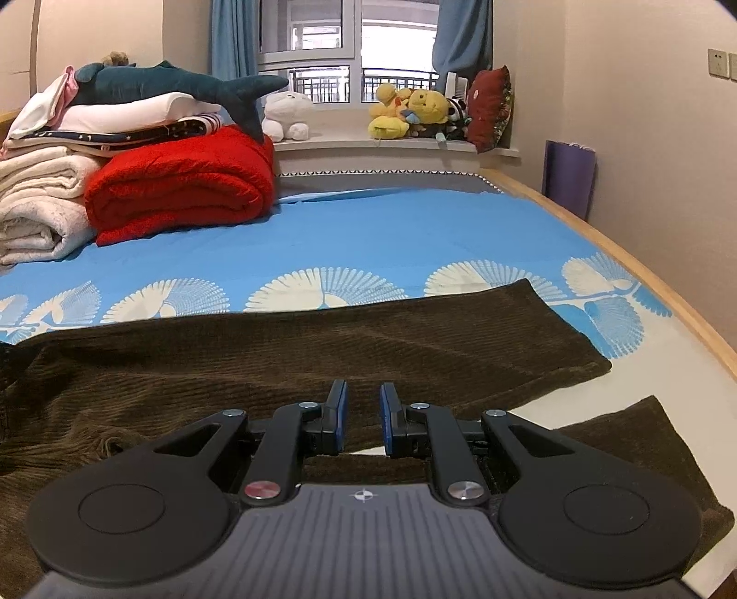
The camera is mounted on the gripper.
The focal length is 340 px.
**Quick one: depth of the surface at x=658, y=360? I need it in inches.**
16.2 inches.

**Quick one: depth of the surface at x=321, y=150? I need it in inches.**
50.8 inches.

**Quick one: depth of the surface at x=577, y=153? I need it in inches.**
40.8 inches.

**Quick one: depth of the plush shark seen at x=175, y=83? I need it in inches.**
31.3 inches.

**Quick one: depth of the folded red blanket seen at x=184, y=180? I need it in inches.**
30.2 inches.

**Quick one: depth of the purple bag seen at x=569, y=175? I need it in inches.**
42.9 inches.

